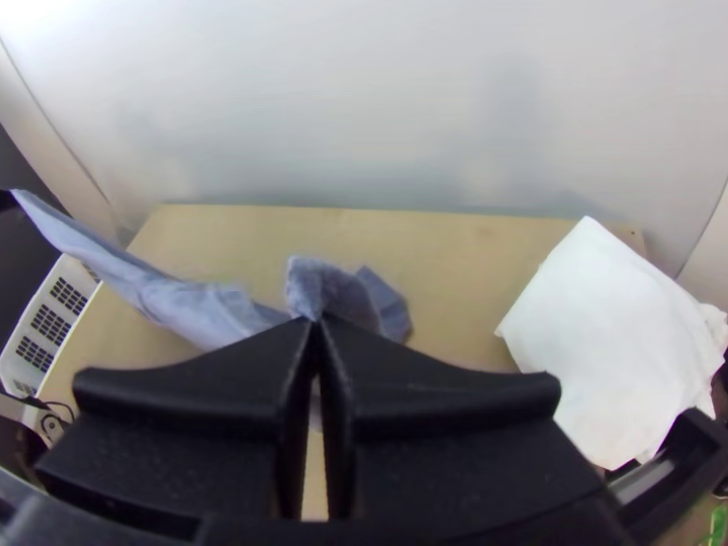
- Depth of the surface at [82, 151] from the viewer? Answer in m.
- 0.833 meters
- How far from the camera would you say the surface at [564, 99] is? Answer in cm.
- 43.0 centimeters
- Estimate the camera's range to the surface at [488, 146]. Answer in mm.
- 547 millimeters
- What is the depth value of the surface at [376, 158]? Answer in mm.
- 634 millimeters
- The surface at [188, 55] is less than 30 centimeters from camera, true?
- Nope
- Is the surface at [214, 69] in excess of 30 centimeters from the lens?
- Yep
